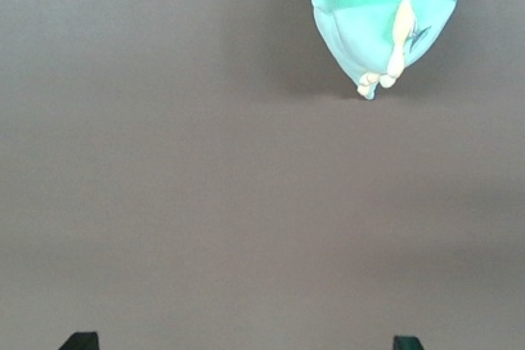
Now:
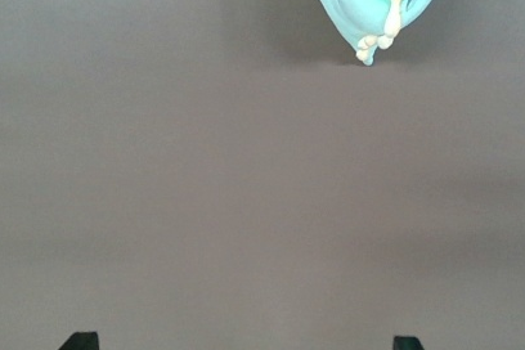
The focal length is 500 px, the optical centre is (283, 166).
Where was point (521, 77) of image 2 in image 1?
[523, 112]
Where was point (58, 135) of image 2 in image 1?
[55, 166]
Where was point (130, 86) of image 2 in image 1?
[129, 118]
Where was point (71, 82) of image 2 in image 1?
[69, 114]
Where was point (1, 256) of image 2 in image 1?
out of view
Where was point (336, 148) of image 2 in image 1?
[337, 182]
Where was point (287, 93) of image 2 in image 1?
[288, 126]
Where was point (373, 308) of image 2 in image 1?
[374, 343]
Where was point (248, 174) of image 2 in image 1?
[248, 207]
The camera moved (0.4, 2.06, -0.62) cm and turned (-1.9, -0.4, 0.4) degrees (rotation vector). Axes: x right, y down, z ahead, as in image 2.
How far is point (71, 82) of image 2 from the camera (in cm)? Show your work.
In image 1: (69, 114)
Lens distortion: small
Corrected for the turn = (69, 114) rotated by (1.9, 0.4, -0.4) degrees = (72, 99)
Parallax in y = 99 - 82 = 17 px
Pixels from centre = 99 - 166 = -67 px
Depth = (focal length × move down - pixels from centre × move ahead) / parallax = (500 × 2.06 - (-67) × (-0.62)) / 17 = (1030 - 41.54) / 17 = 988.46 / 17 = 58.1 cm
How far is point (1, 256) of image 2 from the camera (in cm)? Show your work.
In image 1: out of view, so can't triangulate
Depth ≈ 65.1 cm
